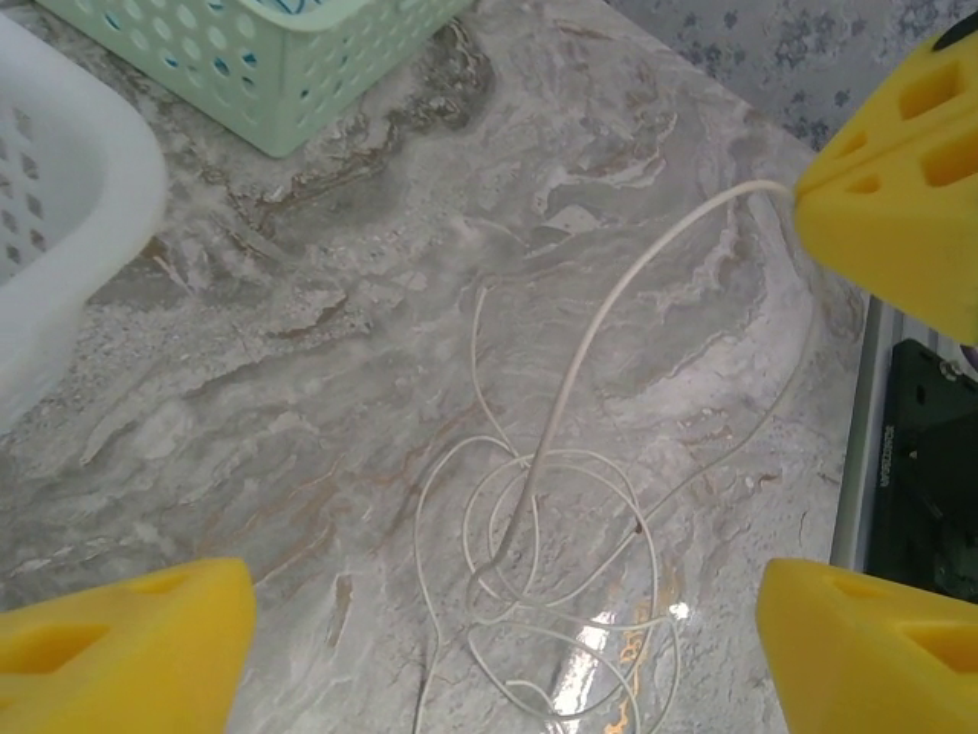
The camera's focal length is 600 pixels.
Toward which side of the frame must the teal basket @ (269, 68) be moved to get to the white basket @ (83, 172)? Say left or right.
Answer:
left
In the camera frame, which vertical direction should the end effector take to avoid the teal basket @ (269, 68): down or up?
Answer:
down
